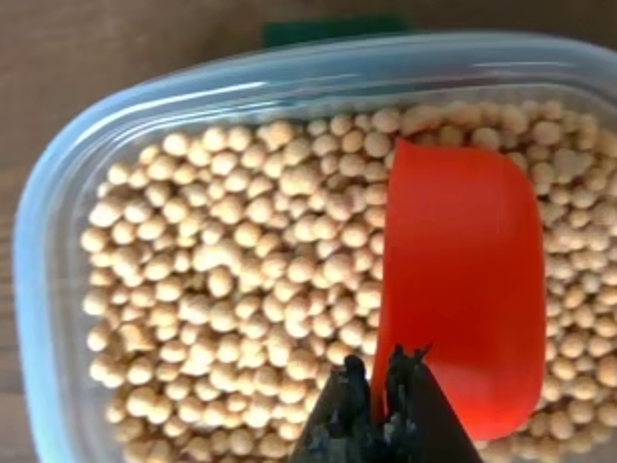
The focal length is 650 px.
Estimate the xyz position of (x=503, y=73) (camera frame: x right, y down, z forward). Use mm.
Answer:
(45, -36, 143)

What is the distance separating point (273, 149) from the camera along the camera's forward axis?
0.161 meters

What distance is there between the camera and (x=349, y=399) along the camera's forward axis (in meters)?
0.089

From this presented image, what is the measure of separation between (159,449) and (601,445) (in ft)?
0.365

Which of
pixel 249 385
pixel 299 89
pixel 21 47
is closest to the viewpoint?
pixel 299 89

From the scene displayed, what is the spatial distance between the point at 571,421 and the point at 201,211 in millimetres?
108

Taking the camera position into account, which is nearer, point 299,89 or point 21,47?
point 299,89

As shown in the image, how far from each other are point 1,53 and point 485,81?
0.170 metres

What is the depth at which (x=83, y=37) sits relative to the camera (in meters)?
0.223

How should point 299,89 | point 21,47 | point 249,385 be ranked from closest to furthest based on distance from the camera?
point 299,89
point 249,385
point 21,47

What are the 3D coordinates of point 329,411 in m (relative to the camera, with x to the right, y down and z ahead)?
(0.003, 0.023, 0.087)

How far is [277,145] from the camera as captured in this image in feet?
0.527

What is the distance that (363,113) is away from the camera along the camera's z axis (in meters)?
0.157

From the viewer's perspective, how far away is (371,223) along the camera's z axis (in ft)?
0.525

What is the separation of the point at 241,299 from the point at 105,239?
0.119 feet

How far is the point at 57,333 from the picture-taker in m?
0.159

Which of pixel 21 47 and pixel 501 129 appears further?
pixel 21 47

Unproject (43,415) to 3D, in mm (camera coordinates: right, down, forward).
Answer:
(-60, 42, 157)

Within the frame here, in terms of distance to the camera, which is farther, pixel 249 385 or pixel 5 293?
pixel 5 293

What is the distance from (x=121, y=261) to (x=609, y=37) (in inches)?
6.36

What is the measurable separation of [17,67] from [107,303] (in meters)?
0.109

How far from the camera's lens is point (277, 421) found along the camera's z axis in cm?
17.4

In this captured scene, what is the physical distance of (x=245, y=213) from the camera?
165 millimetres
